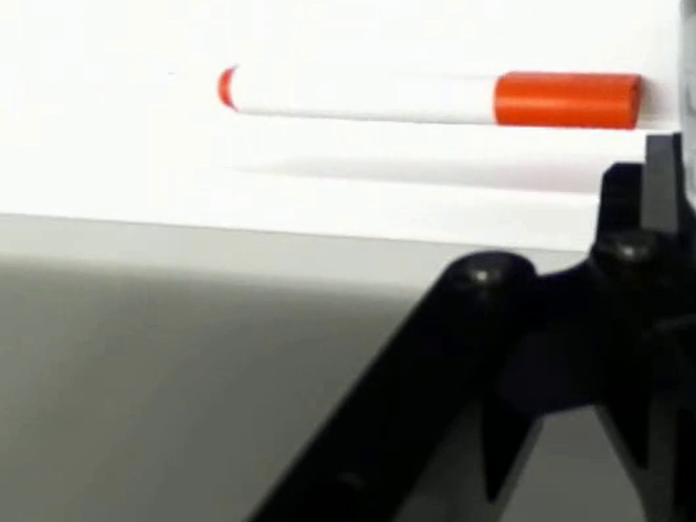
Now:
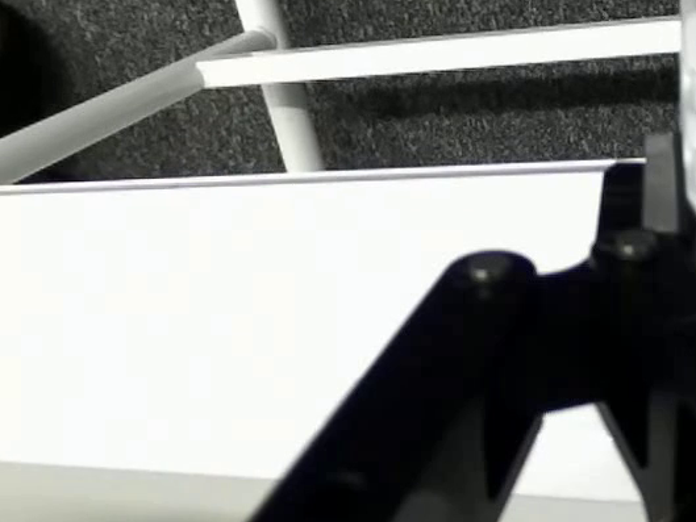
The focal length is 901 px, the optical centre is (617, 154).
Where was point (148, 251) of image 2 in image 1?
out of view
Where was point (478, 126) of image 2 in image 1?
out of view
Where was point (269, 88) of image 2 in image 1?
out of view
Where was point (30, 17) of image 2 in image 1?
out of view
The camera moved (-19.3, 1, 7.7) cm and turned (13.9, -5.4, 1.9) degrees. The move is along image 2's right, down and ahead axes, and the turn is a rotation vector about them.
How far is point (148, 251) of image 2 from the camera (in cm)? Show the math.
Match in image 1: out of view, so can't triangulate
Estimated depth ≈ 29.3 cm
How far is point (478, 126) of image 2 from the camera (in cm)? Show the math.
Match in image 1: out of view, so can't triangulate
Estimated depth ≈ 101.3 cm
